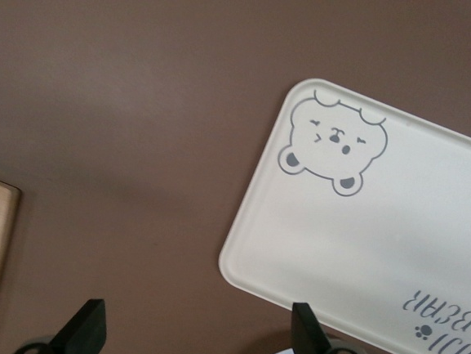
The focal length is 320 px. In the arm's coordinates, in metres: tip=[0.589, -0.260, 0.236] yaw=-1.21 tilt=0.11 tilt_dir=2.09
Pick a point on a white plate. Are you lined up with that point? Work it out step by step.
White plate: pixel (355, 225)
Spot straight below the gripper: (231, 229)
Gap right in the image ≈ 0.150 m
Gap up in the image ≈ 0.006 m
Image right, in the arm's axes = (cos(yaw), sin(yaw)) = (cos(-1.21), sin(-1.21)) = (0.353, -0.936)
Image up, in the arm's axes = (-sin(yaw), cos(yaw)) = (0.936, 0.353)
Move = gap right × image right + gap up × image up = 0.150 × (0.353, -0.936) + 0.006 × (0.936, 0.353) = (0.059, -0.138) m
New position = tip + move = (0.589, -0.260) + (0.059, -0.138) = (0.648, -0.398) m
Distance to move = √(0.059² + (-0.138)²) = 0.150 m
Lined up (within 0.02 m)? 0.150 ≥ 0.02, so no
